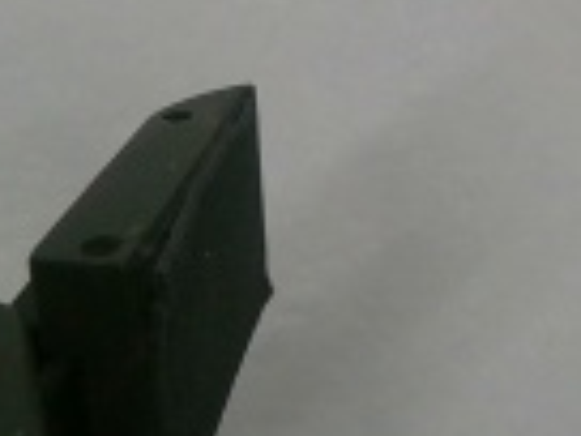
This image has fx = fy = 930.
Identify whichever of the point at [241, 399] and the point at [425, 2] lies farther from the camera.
point at [425, 2]
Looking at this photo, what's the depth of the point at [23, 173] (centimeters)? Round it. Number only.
15
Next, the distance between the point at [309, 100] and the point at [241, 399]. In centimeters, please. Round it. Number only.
5
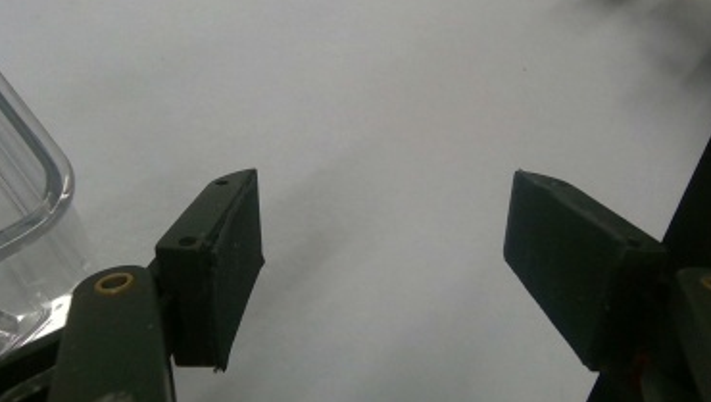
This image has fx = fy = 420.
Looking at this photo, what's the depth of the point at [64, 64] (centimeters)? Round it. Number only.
15
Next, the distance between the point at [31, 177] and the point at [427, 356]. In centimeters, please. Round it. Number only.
15
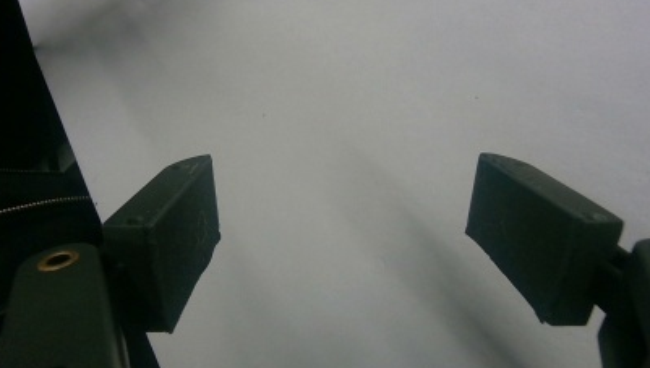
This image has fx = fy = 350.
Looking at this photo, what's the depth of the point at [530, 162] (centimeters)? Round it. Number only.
14
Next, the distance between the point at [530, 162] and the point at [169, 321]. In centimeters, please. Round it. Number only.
14
